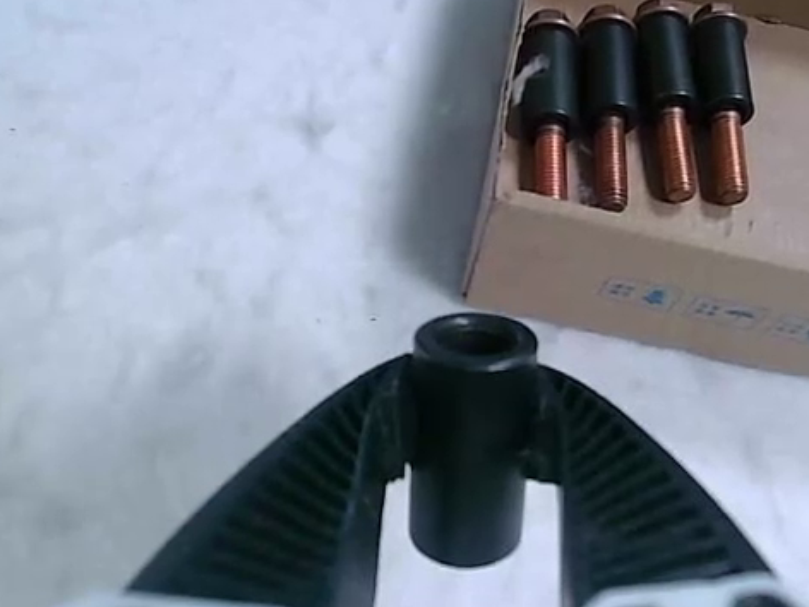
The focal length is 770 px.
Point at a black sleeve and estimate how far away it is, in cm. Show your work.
Pixel: (468, 455)
Opposite edges: (413, 441), (535, 441)
Size in the image = 535 − 413 = 122 px
Real size ≈ 2.0 cm
Depth = focal length × real size / size in the image = 770 × 2.0 / 122 = 12.6 cm
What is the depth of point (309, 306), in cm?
20.4
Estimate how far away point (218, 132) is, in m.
0.228
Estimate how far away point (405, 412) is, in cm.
12.4
